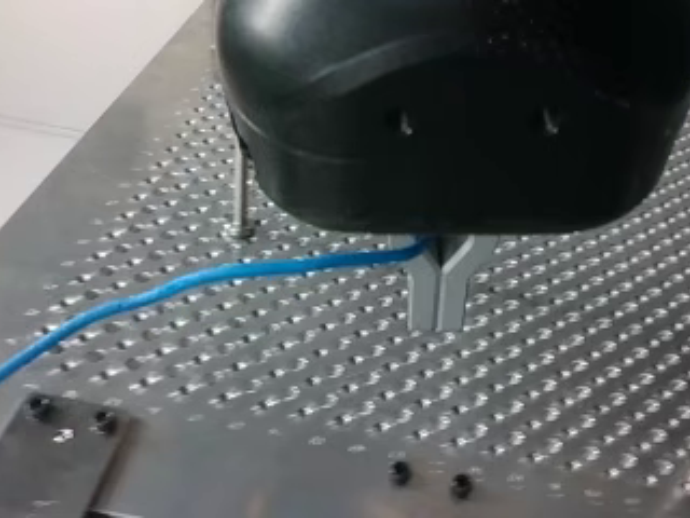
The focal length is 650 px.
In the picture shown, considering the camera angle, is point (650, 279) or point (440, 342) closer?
point (440, 342)

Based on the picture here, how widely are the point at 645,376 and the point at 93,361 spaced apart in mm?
310

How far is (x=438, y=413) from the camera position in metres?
0.342

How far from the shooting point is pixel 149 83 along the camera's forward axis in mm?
556

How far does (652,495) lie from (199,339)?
248 mm

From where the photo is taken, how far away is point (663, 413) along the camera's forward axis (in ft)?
1.181

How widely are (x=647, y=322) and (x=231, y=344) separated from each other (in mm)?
265

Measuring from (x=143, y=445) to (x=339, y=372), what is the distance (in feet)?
0.343

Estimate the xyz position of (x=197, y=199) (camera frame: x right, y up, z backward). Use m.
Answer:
(-0.099, 0.040, -0.450)

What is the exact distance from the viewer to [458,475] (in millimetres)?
311

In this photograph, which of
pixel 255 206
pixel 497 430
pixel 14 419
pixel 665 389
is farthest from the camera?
pixel 255 206

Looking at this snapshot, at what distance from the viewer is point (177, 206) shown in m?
0.442

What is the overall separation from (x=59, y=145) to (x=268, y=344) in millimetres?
1477

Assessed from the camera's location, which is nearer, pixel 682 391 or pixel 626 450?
pixel 626 450

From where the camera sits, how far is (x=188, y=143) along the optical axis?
0.498 meters

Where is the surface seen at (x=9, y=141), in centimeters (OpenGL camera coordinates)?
(-79.8, 28.0, -163.0)

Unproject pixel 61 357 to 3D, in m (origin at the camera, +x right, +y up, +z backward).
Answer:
(-0.143, -0.050, -0.342)

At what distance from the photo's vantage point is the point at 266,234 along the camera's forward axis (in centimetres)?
43.1

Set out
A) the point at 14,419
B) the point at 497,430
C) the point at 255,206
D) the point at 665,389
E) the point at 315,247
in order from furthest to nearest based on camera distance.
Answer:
the point at 255,206 → the point at 315,247 → the point at 665,389 → the point at 497,430 → the point at 14,419

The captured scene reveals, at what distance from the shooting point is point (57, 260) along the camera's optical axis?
393mm

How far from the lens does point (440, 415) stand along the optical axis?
1.120 ft

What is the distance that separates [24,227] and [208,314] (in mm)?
129

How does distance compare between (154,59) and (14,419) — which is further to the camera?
(154,59)
